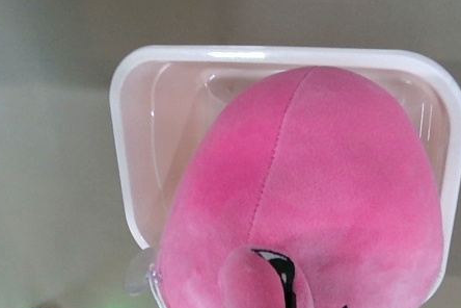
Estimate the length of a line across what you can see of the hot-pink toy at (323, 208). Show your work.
Actual size ~ 13.9 cm
Edge pixels: (168, 307), (422, 146)
Size in pixels = sqrt((422 - 168)**2 + (307 - 146)**2) = 301 px
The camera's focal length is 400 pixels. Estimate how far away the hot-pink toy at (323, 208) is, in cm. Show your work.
Depth = focal length * actual size / size in pixels = 400 * 13.9 / 301 = 18.5 cm
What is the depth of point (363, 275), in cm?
16.4
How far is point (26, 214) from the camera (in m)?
0.721
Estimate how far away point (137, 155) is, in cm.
44.1
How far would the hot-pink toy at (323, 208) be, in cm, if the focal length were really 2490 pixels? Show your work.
Depth = focal length * actual size / size in pixels = 2490 * 13.9 / 301 = 115.0 cm
